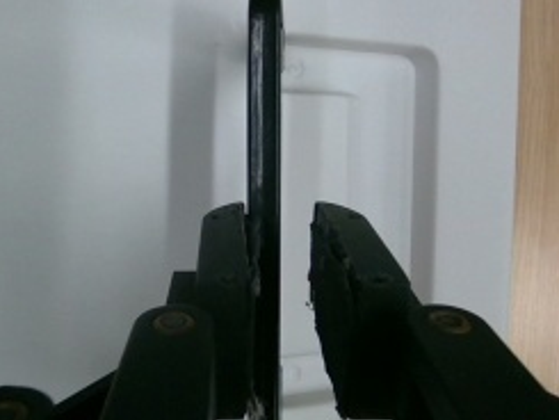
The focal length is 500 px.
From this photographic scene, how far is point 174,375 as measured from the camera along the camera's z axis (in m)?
0.06

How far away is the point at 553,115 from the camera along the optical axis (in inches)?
14.31

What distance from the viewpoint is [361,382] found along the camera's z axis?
0.08 meters

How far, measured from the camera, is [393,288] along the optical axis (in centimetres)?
7.7

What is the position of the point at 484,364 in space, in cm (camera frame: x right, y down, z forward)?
(2.6, 2.0, 6.4)

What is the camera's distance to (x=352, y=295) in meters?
0.08

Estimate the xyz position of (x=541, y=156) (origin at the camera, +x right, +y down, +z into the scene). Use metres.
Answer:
(0.183, -0.037, 0.362)

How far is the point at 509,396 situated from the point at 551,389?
0.38 m

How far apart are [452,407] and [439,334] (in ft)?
0.05

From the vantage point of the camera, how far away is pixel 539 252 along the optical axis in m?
0.37

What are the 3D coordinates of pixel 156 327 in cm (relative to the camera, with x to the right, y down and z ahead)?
(-1.8, 1.7, 6.9)

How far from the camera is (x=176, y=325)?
6.9 cm

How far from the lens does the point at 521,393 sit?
0.195 feet

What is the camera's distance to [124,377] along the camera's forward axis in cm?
5.9
